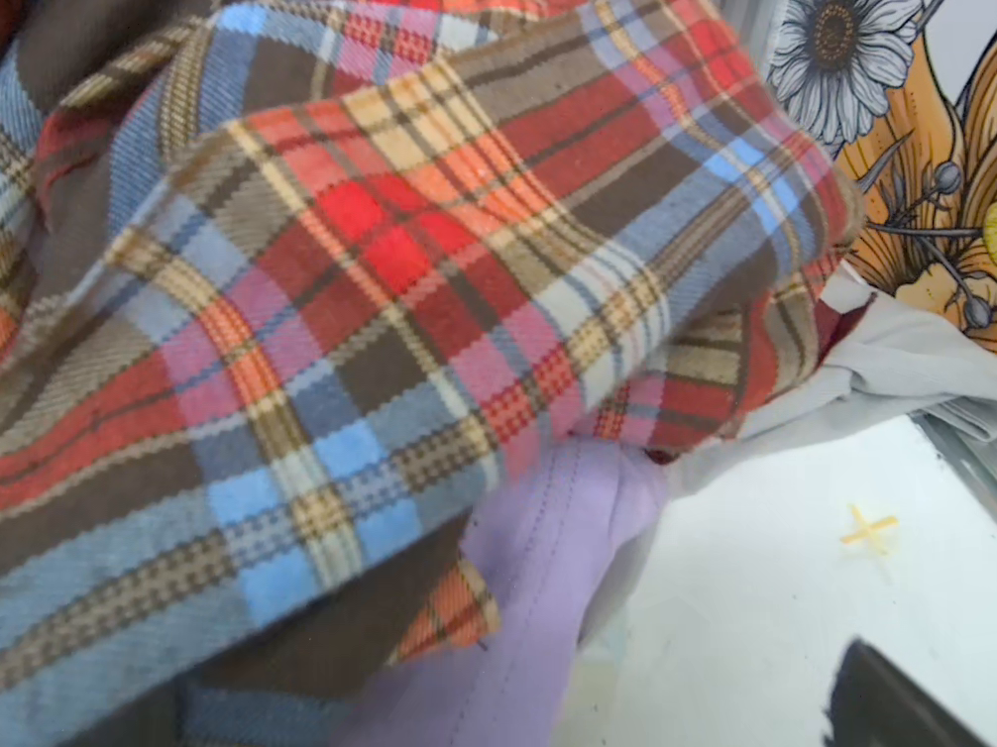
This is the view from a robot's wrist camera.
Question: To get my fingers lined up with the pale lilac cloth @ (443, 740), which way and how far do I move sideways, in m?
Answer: It's 0.011 m left.

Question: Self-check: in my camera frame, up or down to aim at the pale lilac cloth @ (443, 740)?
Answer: Move down in the image.

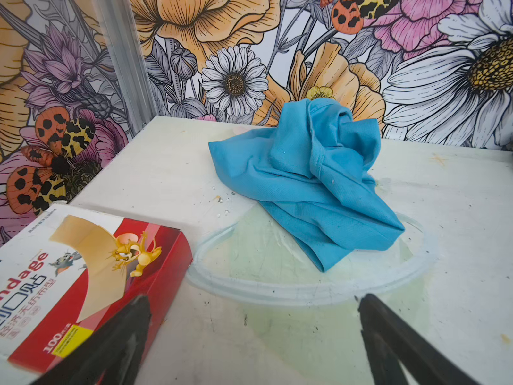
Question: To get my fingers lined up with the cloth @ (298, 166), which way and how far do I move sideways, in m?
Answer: It's 0.053 m right.

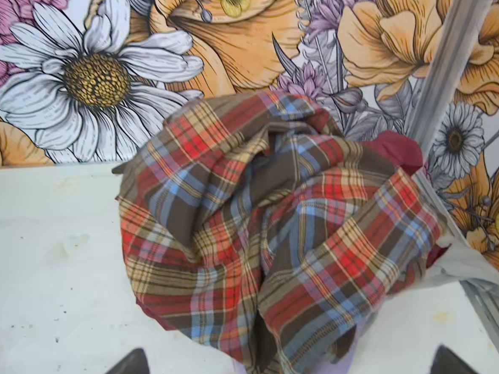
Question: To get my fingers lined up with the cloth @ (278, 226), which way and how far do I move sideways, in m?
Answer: It's 0.007 m left.

